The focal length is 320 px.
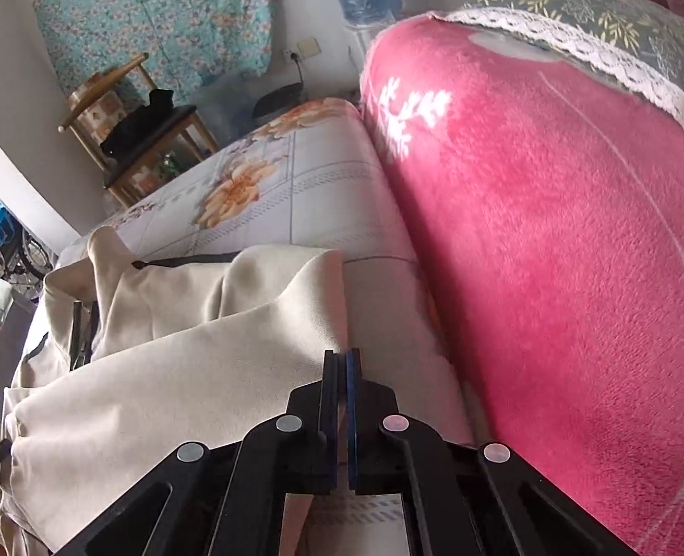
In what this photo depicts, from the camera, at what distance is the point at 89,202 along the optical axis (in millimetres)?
1156

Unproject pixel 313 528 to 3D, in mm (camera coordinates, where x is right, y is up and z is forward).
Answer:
(-11, -96, 95)

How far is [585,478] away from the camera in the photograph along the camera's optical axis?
6.9 centimetres

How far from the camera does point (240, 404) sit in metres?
0.119

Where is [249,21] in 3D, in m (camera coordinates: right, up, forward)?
(-0.411, 1.126, 1.025)

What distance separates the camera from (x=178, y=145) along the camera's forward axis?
4.333 feet

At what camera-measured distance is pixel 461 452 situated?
0.070 m

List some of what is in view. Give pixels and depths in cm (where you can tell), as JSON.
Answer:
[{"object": "thick pink blanket", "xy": [574, 262], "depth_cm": 10.0}, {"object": "sweatshirt", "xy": [193, 367], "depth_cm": 13.2}, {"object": "pillow", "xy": [589, 27]}]

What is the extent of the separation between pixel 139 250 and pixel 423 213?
25.9 cm

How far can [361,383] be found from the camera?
0.096m

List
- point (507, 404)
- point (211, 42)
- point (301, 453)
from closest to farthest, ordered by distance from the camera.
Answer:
point (301, 453), point (507, 404), point (211, 42)

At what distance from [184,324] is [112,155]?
1032 millimetres

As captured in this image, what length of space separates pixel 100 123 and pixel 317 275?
1.545 meters

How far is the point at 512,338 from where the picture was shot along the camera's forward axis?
0.112 metres

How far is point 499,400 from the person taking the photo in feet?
0.364

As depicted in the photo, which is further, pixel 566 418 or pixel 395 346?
pixel 395 346

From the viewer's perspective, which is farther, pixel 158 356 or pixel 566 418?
pixel 158 356

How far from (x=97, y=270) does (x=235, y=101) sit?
1368mm
